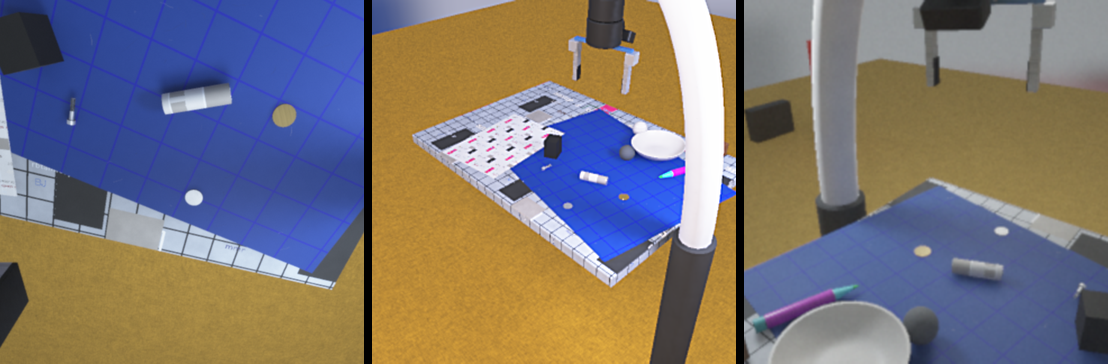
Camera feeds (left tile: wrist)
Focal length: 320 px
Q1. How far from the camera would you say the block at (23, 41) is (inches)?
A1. 11.0 inches.

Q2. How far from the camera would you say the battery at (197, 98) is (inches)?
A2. 12.5 inches.

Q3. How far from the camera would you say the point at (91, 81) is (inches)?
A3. 13.4 inches.

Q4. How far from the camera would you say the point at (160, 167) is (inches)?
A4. 14.8 inches.

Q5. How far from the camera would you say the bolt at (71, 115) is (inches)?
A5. 13.8 inches.

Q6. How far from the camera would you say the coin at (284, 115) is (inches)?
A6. 13.3 inches.

